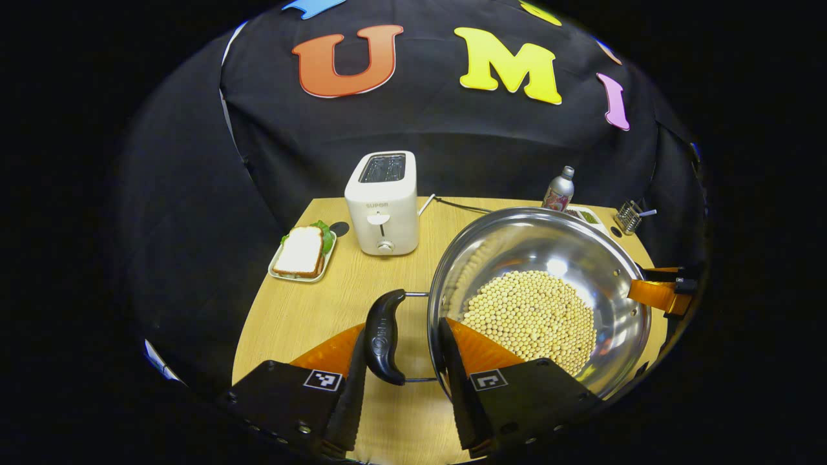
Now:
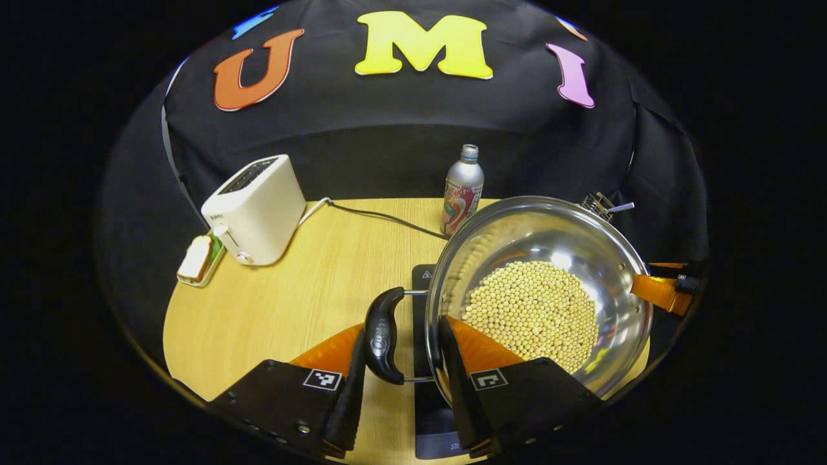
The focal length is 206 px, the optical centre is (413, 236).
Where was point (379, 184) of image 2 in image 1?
[469, 185]
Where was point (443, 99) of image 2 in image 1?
[526, 119]
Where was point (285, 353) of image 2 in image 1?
hidden
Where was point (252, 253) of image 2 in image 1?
[396, 242]
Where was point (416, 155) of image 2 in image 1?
[503, 163]
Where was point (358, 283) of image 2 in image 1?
hidden
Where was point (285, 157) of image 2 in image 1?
[411, 154]
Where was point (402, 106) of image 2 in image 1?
[497, 120]
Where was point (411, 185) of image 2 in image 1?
[494, 188]
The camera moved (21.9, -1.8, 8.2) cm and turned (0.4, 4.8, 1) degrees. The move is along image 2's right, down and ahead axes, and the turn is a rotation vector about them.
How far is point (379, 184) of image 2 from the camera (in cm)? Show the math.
Same point in image 1: (469, 185)
Lens distortion: too large to triangulate
Depth by eye ≈ 56.0 cm
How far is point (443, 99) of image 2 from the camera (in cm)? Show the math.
Same point in image 1: (526, 119)
Lens distortion: too large to triangulate
Depth by eye ≈ 40.3 cm
